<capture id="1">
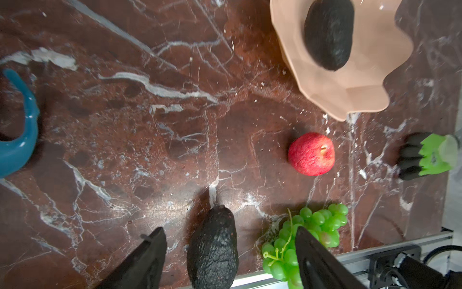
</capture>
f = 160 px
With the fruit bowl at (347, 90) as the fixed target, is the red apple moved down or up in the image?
Up
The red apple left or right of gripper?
Right
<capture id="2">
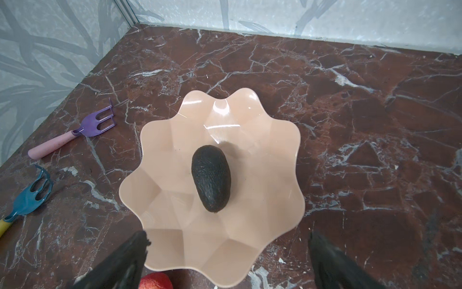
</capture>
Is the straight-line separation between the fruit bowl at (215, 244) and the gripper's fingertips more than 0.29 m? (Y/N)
N
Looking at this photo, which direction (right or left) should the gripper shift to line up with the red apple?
Left
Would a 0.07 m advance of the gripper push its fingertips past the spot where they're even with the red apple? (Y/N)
Y
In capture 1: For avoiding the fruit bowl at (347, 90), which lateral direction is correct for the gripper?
Left
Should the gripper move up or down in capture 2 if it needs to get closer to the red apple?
Down
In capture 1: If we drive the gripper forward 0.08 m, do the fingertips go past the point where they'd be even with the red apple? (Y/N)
N
